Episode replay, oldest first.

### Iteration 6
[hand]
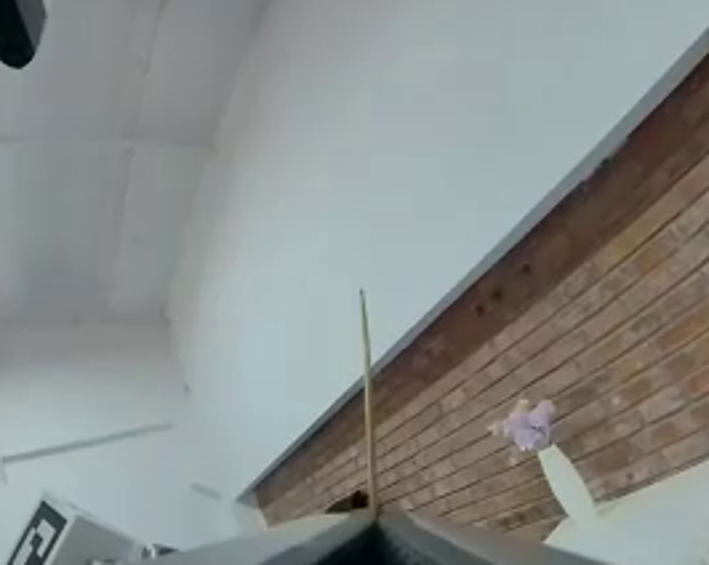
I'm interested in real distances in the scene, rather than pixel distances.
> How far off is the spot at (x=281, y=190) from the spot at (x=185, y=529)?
Around 2.22 m.
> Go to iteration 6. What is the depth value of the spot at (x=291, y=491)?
About 2.11 m.

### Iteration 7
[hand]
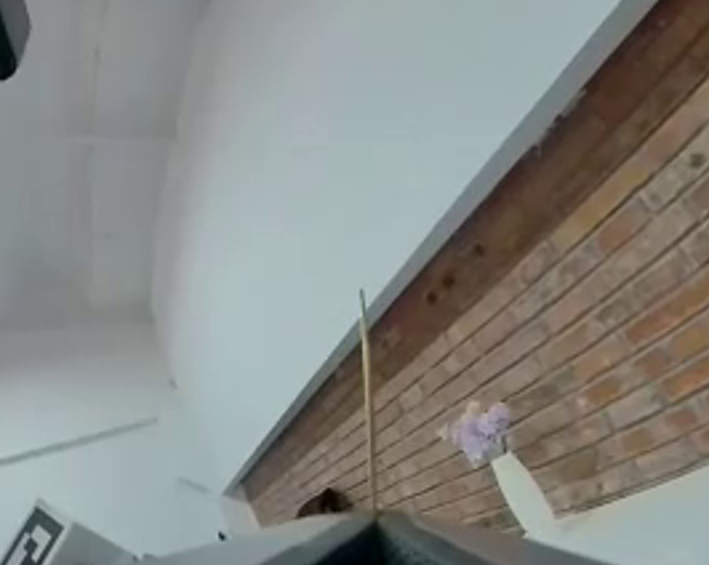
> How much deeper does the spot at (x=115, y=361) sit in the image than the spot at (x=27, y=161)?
Depth difference is 0.99 m.
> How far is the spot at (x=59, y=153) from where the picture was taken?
1.93 m, roughly.
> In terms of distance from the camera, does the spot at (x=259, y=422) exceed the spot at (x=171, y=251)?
no
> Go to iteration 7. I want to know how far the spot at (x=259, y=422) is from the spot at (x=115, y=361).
Close to 1.85 m.
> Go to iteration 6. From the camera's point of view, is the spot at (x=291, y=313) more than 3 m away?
no
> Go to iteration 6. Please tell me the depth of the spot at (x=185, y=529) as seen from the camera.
2.25 m.
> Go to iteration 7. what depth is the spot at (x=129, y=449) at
2.47 m, roughly.
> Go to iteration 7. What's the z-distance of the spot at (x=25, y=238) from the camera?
The depth is 2.19 m.
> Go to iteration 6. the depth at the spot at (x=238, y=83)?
Its depth is about 2.01 m.
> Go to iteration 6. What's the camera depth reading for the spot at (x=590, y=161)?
It's 0.79 m away.
